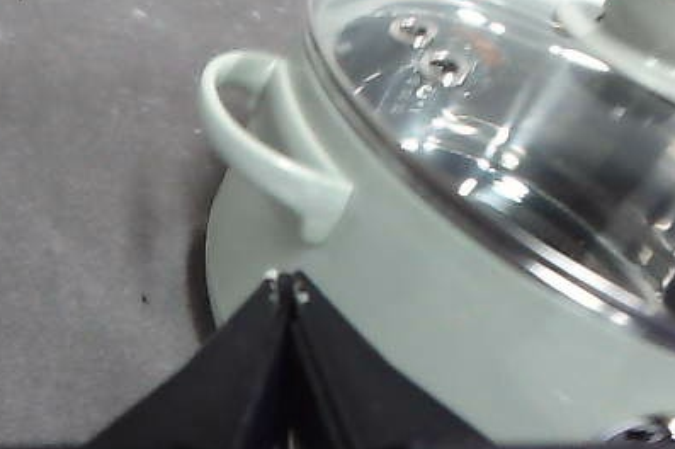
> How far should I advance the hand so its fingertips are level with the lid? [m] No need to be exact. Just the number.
0.24
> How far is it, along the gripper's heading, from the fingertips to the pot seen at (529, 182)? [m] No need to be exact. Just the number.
0.23
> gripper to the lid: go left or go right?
right
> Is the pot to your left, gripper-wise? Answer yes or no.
No
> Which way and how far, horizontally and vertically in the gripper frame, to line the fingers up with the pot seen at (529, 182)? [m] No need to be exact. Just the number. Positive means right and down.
0.12, 0.08
